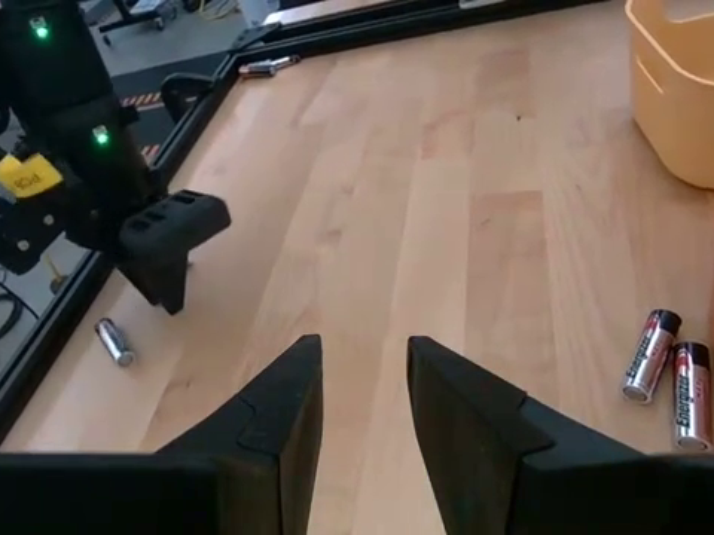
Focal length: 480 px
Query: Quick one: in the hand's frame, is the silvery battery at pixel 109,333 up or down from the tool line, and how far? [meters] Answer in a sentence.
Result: The gripper's vertical error to the silvery battery at pixel 109,333, expressed in its own frame, is 0.110 m down.
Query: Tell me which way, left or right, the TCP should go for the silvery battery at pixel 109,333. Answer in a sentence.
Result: Relative to my fingers, the silvery battery at pixel 109,333 is on my left.
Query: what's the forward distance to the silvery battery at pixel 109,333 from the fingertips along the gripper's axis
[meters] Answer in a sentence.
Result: In the pointing direction, the distance still to close between the jaws and the silvery battery at pixel 109,333 is 0.224 m.
